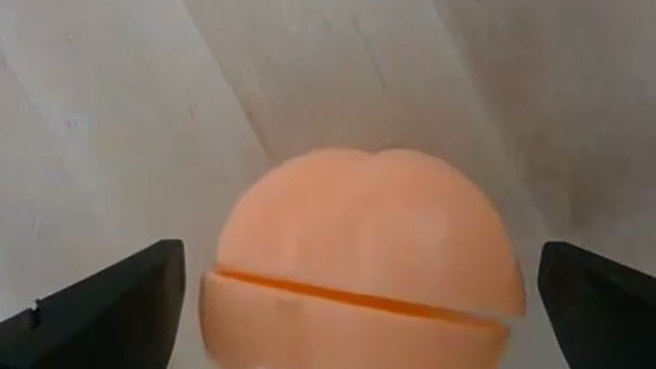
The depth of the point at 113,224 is 121 millimeters.
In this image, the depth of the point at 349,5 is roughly 110 millimeters.
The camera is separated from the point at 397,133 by 114 millimeters.
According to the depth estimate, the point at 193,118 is 116 millimeters from the camera.
